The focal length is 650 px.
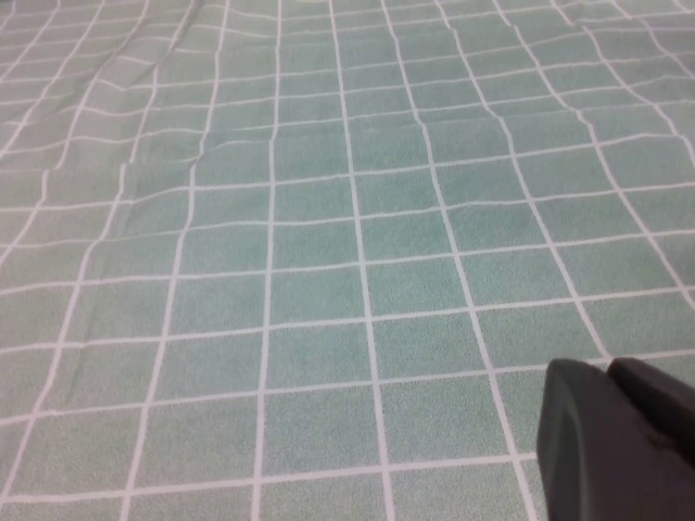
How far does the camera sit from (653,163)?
0.374 m

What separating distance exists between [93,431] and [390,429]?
12.4 cm

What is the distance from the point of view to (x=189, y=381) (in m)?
0.292

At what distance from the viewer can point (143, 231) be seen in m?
0.379

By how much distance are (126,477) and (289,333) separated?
0.302ft

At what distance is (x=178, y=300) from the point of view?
33.2 centimetres

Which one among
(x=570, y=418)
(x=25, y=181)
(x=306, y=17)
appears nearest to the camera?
(x=570, y=418)

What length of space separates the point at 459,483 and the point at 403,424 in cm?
3.2

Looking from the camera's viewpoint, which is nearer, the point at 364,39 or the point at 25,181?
the point at 25,181

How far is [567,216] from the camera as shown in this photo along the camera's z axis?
348 mm

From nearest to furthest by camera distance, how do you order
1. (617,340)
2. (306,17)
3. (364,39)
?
1. (617,340)
2. (364,39)
3. (306,17)

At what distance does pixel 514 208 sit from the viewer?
357 millimetres

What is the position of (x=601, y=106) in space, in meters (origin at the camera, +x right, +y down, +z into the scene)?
(0.166, -0.105, 0.425)

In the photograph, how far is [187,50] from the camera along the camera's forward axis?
566mm

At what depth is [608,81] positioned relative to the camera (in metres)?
0.451

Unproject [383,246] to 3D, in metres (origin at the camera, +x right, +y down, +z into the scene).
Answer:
(0.022, -0.012, 0.346)

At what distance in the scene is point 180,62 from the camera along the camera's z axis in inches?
21.62

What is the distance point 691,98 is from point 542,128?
0.099 meters

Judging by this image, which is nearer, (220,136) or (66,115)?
(220,136)

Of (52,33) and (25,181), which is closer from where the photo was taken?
(25,181)

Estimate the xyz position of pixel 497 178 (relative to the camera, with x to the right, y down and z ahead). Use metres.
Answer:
(0.089, -0.053, 0.380)

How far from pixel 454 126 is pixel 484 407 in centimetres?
22.1

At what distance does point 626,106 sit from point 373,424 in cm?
28.4
